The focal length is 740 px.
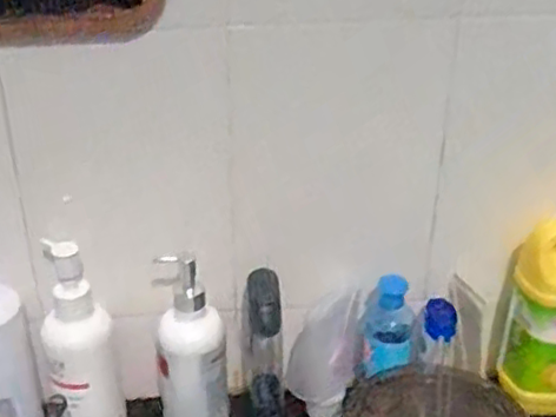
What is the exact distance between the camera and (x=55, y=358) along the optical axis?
689 millimetres

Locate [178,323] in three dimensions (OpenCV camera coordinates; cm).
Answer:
(-9.4, 10.9, 70.0)

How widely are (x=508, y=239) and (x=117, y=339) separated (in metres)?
0.41

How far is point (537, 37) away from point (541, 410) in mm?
371

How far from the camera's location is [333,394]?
0.77 m

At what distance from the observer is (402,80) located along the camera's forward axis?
690 mm

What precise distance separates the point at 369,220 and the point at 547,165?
0.18 metres

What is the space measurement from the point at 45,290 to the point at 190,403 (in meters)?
0.18

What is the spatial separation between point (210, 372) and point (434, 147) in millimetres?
306

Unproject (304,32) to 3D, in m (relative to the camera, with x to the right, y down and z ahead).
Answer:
(0.022, -0.151, 0.642)

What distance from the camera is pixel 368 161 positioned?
2.429 feet

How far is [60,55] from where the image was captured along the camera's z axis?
0.64 metres

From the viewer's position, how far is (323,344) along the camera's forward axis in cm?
73.9

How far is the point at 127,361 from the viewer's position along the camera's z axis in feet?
2.57

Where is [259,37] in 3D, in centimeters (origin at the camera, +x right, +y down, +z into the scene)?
(-1.6, -14.7, 63.7)

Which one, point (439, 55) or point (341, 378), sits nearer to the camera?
point (439, 55)

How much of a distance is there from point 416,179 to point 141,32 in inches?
12.07

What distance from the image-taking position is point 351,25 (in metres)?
0.64

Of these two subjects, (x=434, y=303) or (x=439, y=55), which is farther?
(x=434, y=303)

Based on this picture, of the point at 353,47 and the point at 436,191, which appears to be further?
the point at 436,191

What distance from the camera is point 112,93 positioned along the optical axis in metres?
0.70
